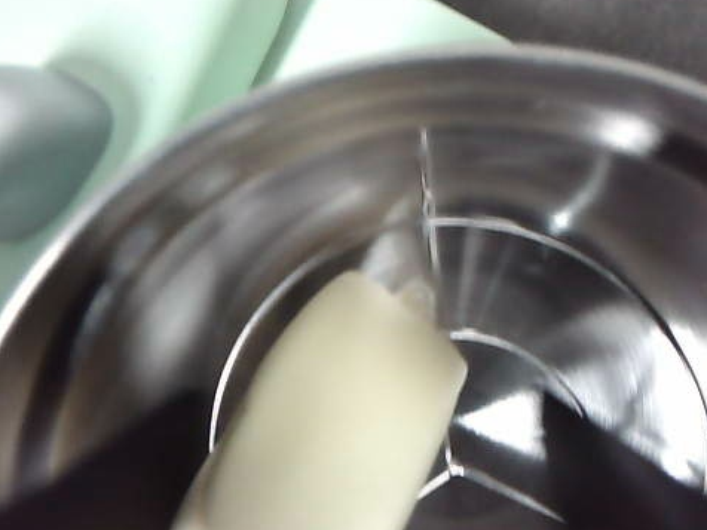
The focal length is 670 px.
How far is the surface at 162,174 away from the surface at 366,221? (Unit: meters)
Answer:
0.043m
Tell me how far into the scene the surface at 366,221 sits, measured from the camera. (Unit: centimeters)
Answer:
12.8cm
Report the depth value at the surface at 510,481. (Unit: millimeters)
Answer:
135mm
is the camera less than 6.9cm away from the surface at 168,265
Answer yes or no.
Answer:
No
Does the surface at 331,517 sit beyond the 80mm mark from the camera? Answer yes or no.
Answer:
Yes
